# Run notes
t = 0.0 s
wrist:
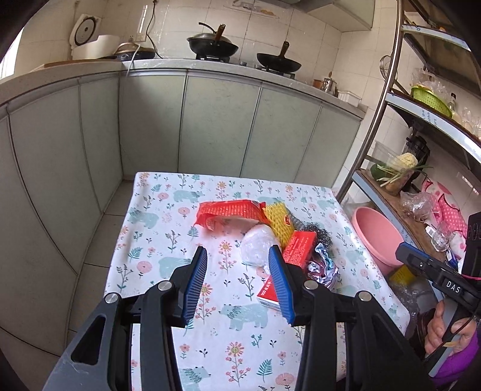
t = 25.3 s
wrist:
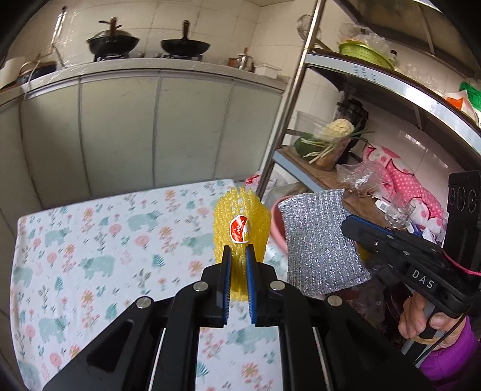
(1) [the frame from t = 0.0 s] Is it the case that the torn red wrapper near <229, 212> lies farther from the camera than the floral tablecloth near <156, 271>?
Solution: yes
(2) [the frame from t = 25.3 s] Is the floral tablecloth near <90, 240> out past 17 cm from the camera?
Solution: yes
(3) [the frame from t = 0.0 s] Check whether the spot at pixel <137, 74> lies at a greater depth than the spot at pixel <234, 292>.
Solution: yes
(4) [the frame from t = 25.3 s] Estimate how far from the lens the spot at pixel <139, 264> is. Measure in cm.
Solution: 23.2
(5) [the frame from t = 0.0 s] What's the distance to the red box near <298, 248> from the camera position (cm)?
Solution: 26.7
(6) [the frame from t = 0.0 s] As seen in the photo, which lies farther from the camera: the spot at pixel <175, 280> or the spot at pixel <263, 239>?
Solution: spot at pixel <263, 239>
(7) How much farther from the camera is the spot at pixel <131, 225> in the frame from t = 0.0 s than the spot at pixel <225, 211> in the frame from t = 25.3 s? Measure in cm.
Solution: 13.9
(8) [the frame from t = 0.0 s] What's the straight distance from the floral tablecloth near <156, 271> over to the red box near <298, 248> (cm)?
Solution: 21.1
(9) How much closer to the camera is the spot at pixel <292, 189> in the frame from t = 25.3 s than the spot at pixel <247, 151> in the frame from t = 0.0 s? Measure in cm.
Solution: 36.3
